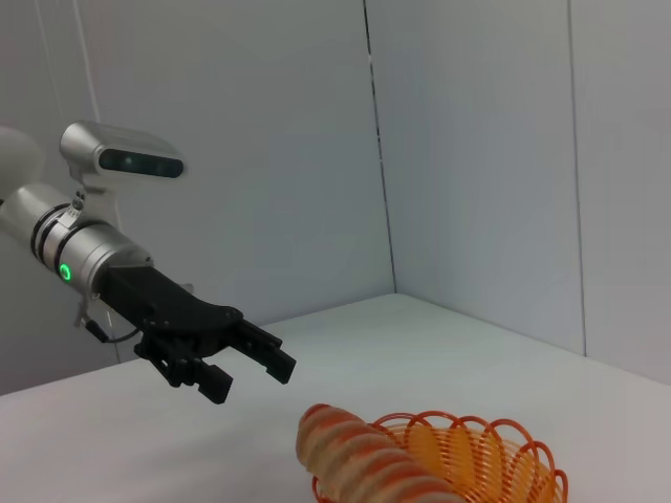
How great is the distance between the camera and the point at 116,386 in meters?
0.76

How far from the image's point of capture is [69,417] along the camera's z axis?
0.68 metres

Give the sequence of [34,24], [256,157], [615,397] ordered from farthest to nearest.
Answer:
[256,157]
[34,24]
[615,397]

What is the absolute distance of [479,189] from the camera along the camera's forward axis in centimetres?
75.2

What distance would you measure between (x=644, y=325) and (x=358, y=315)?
412 mm

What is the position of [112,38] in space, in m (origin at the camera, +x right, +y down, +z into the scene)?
(-0.283, -0.265, 0.790)

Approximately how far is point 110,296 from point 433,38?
0.51 metres

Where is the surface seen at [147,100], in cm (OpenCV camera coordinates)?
(-24.9, -19.5, 81.6)

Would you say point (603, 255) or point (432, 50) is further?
point (432, 50)

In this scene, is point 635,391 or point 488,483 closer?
point 488,483

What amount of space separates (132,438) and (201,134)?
412mm

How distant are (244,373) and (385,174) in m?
0.38

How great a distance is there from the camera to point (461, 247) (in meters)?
0.81

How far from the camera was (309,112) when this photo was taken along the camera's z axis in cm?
90.5

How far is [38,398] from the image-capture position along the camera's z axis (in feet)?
2.46

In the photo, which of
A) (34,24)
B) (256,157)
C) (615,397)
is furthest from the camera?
(256,157)

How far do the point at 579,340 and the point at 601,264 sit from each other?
0.09 meters

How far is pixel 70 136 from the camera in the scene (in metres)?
0.45

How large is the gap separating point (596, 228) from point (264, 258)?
47.0 centimetres

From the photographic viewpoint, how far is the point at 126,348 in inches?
36.85

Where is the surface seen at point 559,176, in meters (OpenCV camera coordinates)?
(0.214, -0.075, 0.630)

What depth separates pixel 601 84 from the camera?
1.840 feet

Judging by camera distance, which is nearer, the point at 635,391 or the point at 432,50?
the point at 635,391
